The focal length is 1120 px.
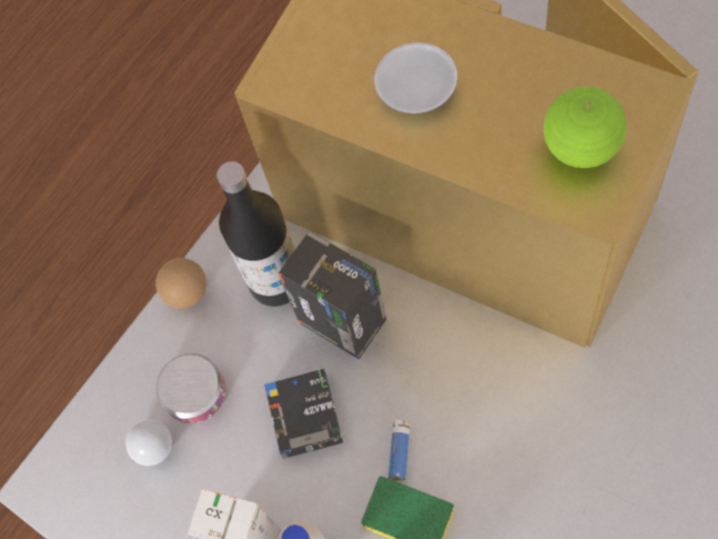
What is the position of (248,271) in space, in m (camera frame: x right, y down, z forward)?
(-0.137, 0.003, 1.372)

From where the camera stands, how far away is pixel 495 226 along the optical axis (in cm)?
121.4

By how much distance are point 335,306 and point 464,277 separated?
0.637ft

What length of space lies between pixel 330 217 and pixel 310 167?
0.128 meters

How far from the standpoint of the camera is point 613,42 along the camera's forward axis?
1.280 m

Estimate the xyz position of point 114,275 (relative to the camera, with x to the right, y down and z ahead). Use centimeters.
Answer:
(-55.4, 1.3, 251.7)

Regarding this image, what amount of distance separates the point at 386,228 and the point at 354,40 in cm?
24.0

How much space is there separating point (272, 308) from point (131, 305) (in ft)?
3.567

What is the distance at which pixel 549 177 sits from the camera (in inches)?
45.72

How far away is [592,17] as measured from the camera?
1285 mm

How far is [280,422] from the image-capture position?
137.9cm

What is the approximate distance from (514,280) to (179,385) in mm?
438

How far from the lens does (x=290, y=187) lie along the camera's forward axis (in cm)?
140.3

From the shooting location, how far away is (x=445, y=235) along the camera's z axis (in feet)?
4.270

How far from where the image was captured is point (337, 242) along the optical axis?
149.9 centimetres

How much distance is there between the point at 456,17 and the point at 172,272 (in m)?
0.485

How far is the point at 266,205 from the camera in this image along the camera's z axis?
4.226ft

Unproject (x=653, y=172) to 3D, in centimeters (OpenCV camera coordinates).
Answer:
(30.4, -10.0, 117.4)
